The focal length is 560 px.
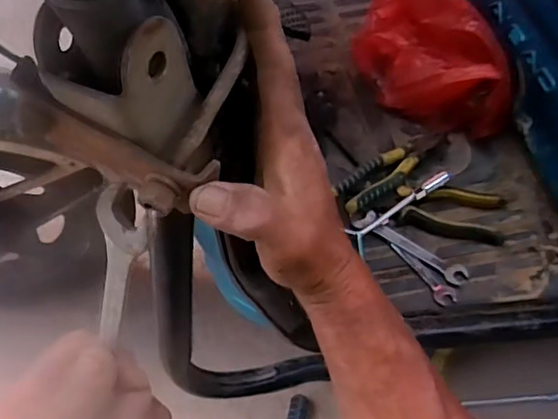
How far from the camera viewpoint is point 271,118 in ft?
0.979

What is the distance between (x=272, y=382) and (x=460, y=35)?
1.826 ft

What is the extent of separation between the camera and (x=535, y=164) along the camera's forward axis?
0.746 meters

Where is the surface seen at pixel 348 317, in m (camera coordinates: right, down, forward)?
(0.040, 0.063, 0.322)

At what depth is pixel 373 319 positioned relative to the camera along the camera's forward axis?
0.317 metres

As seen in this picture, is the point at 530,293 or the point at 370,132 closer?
the point at 530,293

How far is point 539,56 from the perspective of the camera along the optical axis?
2.304ft

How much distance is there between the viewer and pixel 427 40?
85.2cm

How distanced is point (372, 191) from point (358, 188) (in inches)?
1.61

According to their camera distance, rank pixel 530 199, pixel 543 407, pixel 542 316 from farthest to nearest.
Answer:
1. pixel 543 407
2. pixel 530 199
3. pixel 542 316

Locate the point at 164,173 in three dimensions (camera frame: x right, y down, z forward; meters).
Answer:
(-0.054, -0.017, 0.262)

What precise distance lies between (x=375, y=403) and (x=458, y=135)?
0.553 m

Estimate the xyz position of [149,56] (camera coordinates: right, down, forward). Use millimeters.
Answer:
(-56, -66, 240)

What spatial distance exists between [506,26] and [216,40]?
59.7cm

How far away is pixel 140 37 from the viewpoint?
9.17 inches

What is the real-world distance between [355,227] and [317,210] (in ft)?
1.352

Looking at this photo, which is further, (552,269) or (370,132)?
(370,132)

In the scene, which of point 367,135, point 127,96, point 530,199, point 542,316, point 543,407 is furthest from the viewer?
point 543,407

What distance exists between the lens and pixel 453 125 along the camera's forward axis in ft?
2.510

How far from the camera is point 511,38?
0.749 m

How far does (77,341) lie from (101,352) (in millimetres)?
23

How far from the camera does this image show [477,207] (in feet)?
2.393

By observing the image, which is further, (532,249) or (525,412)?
(525,412)
